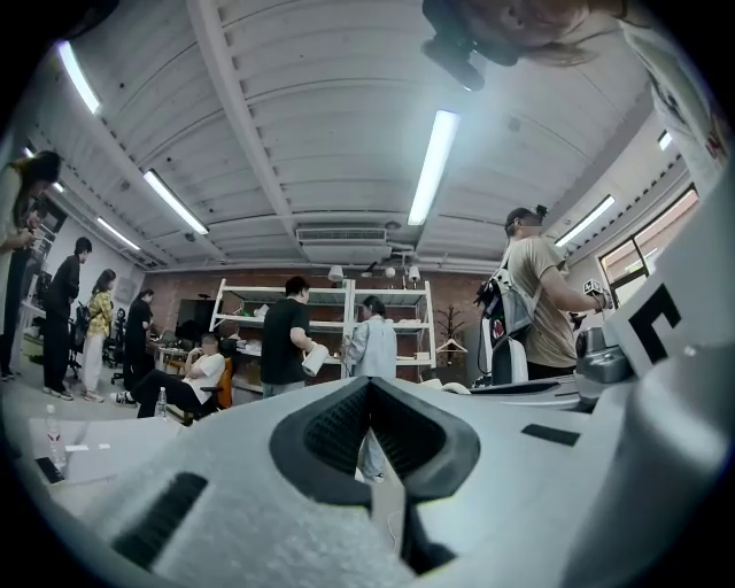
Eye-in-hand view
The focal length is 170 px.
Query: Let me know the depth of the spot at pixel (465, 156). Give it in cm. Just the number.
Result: 146.9
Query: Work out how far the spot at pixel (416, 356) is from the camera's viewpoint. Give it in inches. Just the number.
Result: 79.1
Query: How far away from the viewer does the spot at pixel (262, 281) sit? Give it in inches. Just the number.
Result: 124.4
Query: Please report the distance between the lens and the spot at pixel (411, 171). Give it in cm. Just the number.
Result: 174.5
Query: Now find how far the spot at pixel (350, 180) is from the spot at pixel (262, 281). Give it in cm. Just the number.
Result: 256.4
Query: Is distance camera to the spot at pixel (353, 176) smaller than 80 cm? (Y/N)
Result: N
